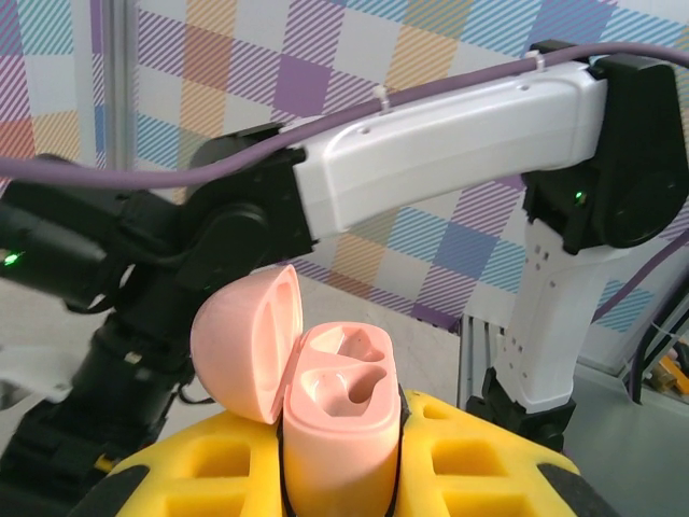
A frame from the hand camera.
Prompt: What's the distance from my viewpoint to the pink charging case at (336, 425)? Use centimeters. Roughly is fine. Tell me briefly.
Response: The distance from the camera to the pink charging case at (336, 425) is 6 cm.

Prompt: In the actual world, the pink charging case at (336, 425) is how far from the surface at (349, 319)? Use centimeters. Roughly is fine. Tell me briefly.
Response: From the pink charging case at (336, 425) to the surface at (349, 319) it is 63 cm.

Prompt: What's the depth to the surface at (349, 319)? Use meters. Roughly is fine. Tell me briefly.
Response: The estimated depth of the surface at (349, 319) from the camera is 0.69 m.

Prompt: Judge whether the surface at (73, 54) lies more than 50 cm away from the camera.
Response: yes

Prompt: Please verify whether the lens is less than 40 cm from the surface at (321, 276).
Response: no

